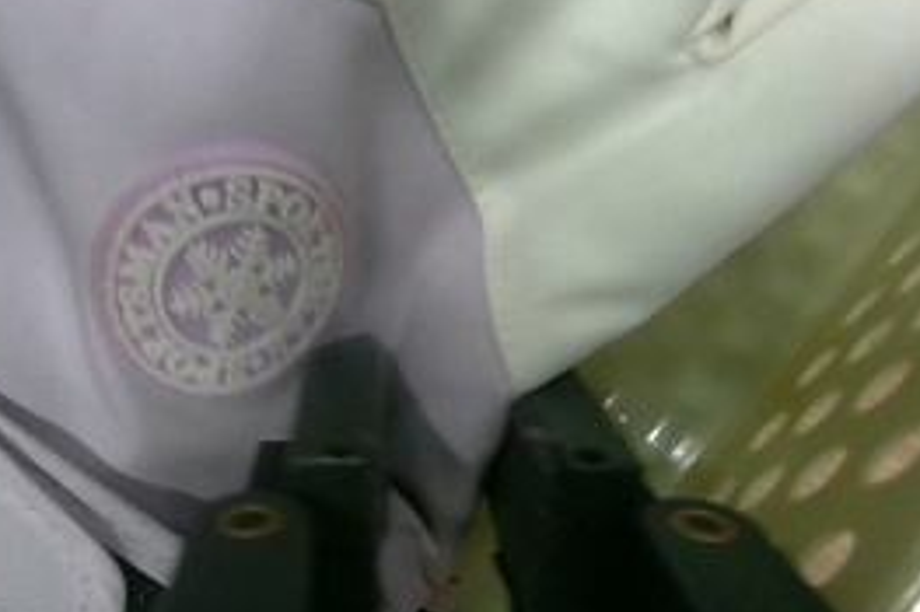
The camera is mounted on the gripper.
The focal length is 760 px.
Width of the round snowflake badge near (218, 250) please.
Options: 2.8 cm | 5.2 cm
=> 2.8 cm
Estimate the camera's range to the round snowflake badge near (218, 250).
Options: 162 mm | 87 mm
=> 87 mm
